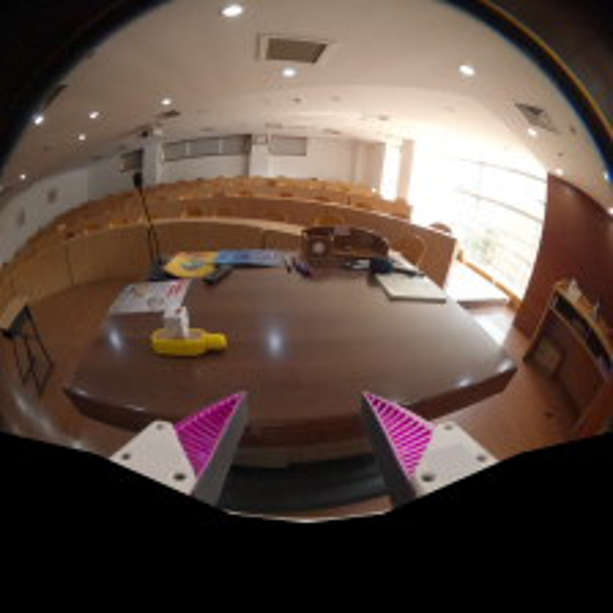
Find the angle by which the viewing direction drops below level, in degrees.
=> 31
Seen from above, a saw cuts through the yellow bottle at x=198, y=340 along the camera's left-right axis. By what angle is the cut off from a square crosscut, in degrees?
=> 77
